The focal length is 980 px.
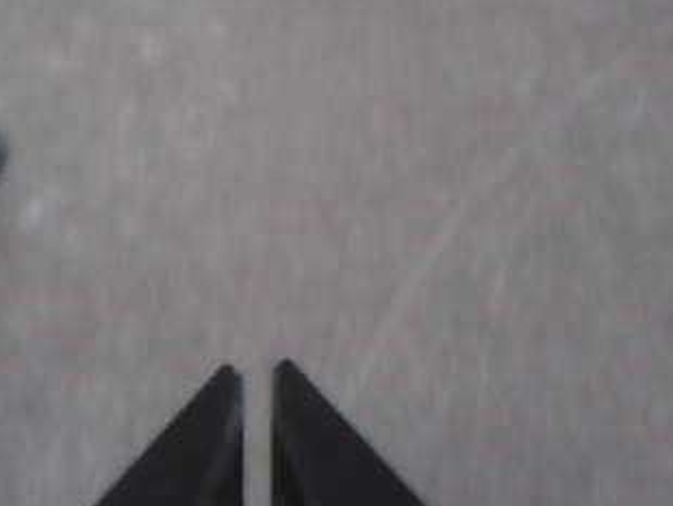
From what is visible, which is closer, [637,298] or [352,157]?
[637,298]

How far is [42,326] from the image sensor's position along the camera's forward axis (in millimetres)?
303

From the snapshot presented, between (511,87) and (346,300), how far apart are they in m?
0.185

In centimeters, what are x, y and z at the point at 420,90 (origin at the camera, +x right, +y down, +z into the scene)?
(3.9, -7.6, 45.7)

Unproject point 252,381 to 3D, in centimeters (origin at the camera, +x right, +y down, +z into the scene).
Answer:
(-2.5, 3.9, 29.8)

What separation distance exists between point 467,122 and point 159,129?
137 mm

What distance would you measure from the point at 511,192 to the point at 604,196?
0.038 m

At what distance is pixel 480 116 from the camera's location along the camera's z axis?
0.446 metres

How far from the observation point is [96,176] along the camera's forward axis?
369 mm

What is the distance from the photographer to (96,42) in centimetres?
45.4

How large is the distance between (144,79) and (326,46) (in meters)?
0.099

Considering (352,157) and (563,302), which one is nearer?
(563,302)

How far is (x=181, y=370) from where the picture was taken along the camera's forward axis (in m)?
0.297

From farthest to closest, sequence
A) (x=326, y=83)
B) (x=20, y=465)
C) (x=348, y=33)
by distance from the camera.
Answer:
(x=348, y=33)
(x=326, y=83)
(x=20, y=465)

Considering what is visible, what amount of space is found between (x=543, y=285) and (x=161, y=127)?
0.166 meters

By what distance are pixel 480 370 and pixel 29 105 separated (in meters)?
0.218

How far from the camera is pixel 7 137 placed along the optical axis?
381 mm

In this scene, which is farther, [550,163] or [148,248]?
[550,163]

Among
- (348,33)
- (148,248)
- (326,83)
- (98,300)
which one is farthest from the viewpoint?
(348,33)

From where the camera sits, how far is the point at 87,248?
33.5 cm

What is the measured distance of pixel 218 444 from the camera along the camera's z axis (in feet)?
0.329

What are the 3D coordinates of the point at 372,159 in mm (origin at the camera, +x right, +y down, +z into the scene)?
(15, -38, 404)

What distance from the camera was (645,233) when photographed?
388mm
